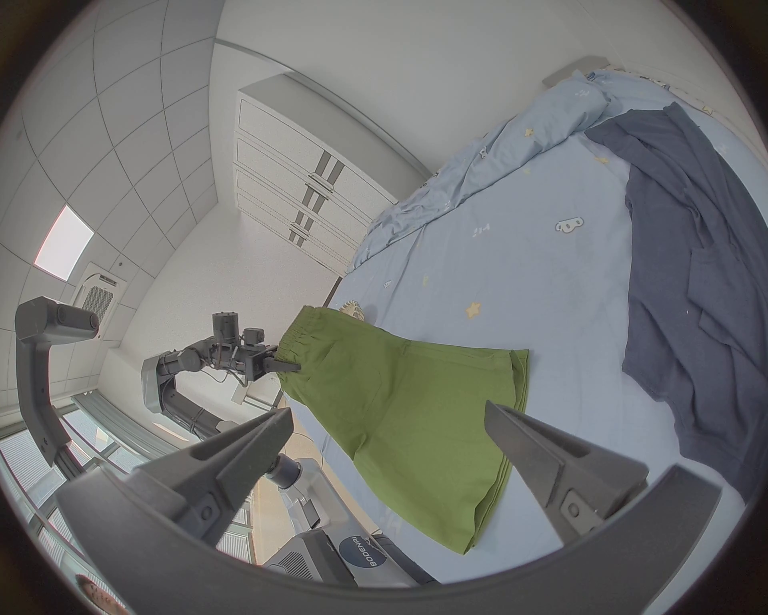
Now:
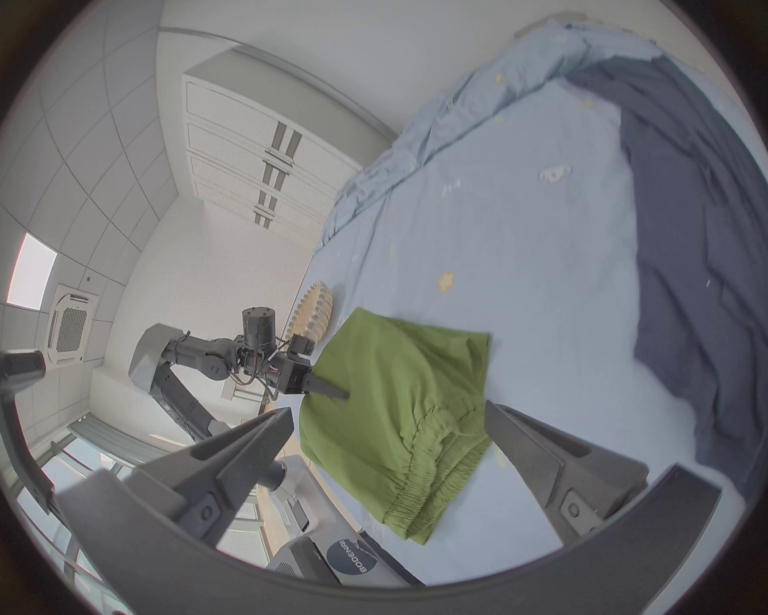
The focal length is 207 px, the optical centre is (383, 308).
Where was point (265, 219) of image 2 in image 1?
[299, 237]
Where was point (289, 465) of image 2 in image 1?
[304, 466]
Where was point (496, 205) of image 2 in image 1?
[518, 249]
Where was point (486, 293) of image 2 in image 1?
[505, 321]
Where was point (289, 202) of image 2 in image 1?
[324, 225]
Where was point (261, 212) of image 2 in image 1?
[296, 231]
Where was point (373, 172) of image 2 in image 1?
[409, 207]
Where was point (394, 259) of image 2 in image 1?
[427, 288]
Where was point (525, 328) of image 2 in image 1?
[535, 349]
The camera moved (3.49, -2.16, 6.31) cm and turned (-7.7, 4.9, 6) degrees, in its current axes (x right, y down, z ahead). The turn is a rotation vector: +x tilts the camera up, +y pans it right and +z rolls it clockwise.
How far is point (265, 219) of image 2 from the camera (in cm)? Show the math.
In image 1: (299, 237)
Lens distortion: too large to triangulate
Estimated depth ≈ 203.1 cm
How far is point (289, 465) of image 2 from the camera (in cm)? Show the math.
In image 1: (304, 466)
Lens distortion: too large to triangulate
Estimated depth ≈ 44.4 cm
